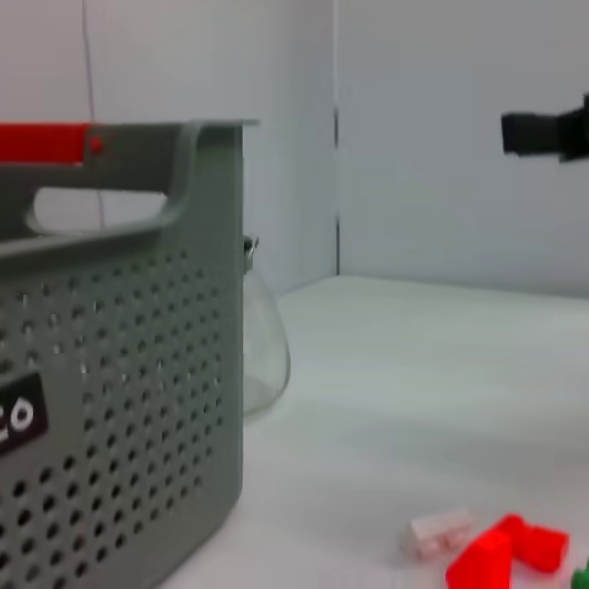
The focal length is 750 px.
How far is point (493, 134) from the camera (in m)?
0.841
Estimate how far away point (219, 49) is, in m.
0.717
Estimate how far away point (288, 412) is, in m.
0.511
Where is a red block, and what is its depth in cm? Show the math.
Position in the image: (482, 567)
Edges: (457, 558), (511, 558)
Span in pixels = 511 - 457 = 54 px
Physical span ≈ 2.1 cm
Depth = focal length · physical span / span in pixels = 750 · 2.1 / 54 = 29.2 cm
